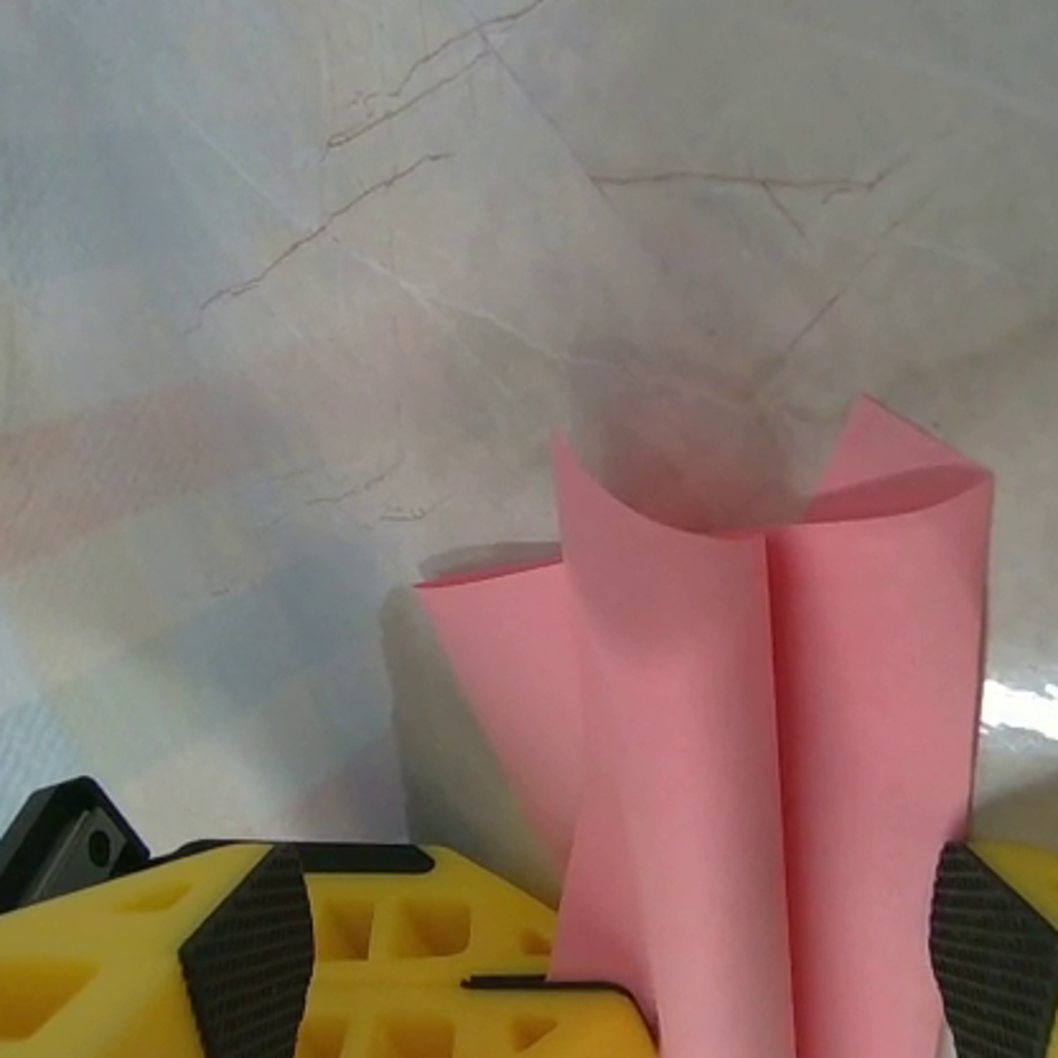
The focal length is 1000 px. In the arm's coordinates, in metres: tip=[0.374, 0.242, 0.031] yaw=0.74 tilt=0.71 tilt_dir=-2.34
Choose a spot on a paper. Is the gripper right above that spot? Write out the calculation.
Paper: pixel (728, 721)
Where the gripper would land: (688, 827)
Gap right in the picture ≈ 0.003 m
Gap up in the picture ≈ 0.014 m
Picture right, in the arm's axes = (cos(yaw), sin(yaw)) = (cos(0.74), sin(0.74)) = (0.738, 0.674)
Picture up, in the arm's axes = (-sin(yaw), cos(yaw)) = (-0.674, 0.738)
Move = gap right × picture right + gap up × picture up = 0.003 × (0.738, 0.674) + 0.014 × (-0.674, 0.738) = (-0.007, 0.012) m
Goal = tip + move = (0.374, 0.242) + (-0.007, 0.012) = (0.367, 0.254) m
Distance to move = √((-0.007)² + 0.012²) = 0.014 m
Lined up (within 0.02 m)? 0.014 < 0.02, so yes
